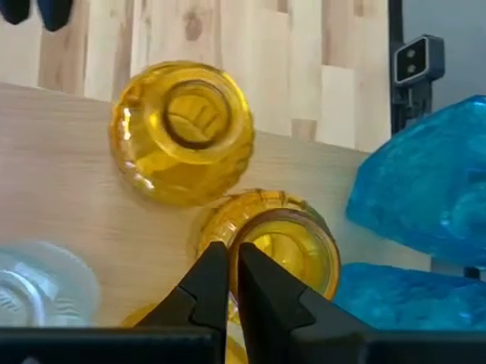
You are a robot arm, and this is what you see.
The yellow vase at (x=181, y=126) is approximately 5.3 cm in width.
